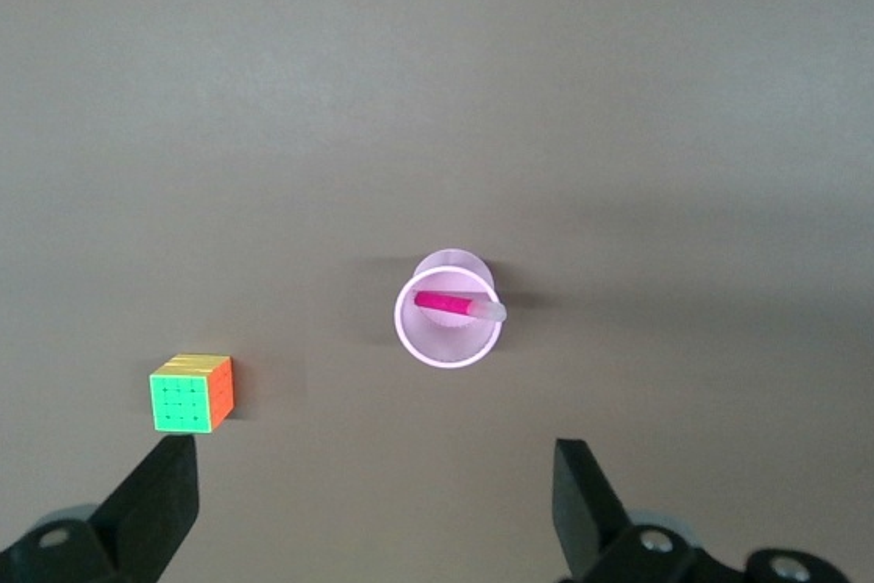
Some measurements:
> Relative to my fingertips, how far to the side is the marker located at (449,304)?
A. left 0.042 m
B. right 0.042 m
B
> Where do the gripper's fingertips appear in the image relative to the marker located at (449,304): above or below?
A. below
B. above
A
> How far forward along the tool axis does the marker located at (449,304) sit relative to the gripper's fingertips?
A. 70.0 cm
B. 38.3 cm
B
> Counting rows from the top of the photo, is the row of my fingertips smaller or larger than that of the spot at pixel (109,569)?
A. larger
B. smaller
B
